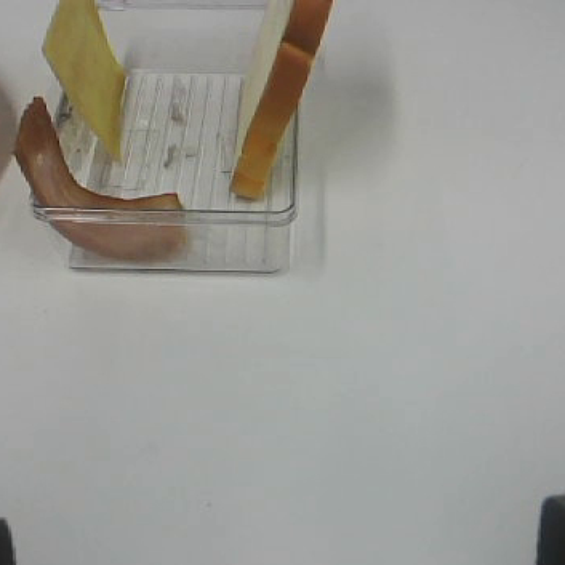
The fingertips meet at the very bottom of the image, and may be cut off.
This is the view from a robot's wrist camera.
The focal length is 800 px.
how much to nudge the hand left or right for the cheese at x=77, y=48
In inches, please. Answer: left: 3.8 inches
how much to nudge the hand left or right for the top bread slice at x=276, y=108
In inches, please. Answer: right: 0.5 inches
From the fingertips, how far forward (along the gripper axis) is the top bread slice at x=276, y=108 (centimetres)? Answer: 32.5 centimetres
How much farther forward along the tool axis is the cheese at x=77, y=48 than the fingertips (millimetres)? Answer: 386 millimetres
